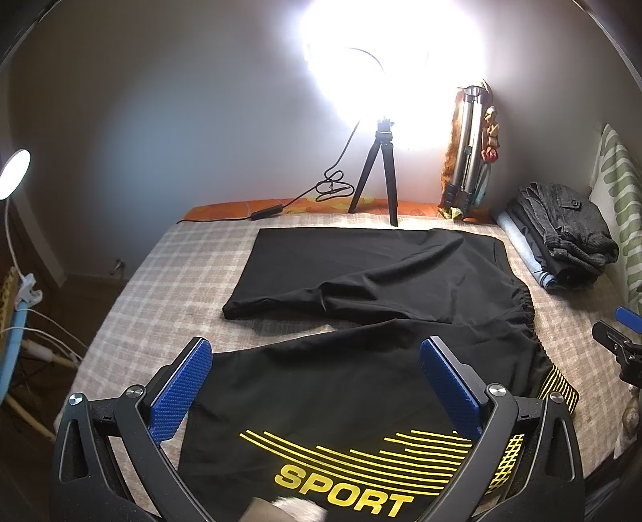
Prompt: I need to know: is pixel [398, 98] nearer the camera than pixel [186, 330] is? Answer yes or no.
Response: no

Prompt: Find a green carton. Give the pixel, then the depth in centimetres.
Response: This photo doesn't show any green carton.

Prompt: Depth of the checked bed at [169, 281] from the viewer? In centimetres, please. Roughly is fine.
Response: I'd estimate 35cm.

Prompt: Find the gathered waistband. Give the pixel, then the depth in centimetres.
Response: [526, 317], 24cm

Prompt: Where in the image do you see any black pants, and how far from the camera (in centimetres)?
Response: [361, 281], 31cm

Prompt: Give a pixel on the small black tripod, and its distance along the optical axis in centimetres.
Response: [390, 175], 42cm

